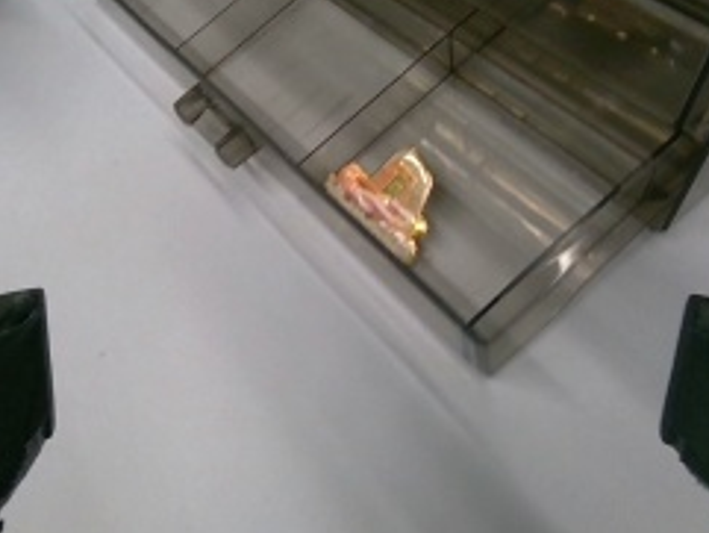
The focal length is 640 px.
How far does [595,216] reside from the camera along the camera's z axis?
15.8 centimetres

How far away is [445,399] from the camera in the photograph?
0.174 metres

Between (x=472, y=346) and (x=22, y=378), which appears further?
(x=472, y=346)

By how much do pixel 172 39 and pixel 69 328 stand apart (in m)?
0.124

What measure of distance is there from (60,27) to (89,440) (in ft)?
0.606

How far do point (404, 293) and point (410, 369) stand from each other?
0.075 ft

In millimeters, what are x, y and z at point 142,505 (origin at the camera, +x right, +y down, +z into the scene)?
(-59, 67, 175)

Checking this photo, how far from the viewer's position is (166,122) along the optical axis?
0.766ft

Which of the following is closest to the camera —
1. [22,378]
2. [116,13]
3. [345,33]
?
[22,378]

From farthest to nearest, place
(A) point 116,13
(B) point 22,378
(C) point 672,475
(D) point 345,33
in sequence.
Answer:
(A) point 116,13 → (D) point 345,33 → (C) point 672,475 → (B) point 22,378

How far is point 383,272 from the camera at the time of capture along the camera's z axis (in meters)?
0.192

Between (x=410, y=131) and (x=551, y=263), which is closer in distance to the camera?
(x=551, y=263)

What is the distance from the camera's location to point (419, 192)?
190mm

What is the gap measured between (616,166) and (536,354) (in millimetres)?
60

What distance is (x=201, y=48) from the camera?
0.803 feet

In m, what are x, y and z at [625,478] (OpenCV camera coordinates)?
(0.064, 0.050, 0.159)

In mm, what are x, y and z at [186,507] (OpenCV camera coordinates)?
(-46, 66, 172)

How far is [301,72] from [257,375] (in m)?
0.112

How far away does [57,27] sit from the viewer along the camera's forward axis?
26.8 centimetres

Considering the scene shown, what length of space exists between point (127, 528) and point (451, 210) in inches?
5.13

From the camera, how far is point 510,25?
17.4 cm

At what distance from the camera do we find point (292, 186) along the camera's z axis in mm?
211

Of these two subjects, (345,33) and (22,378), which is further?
(345,33)
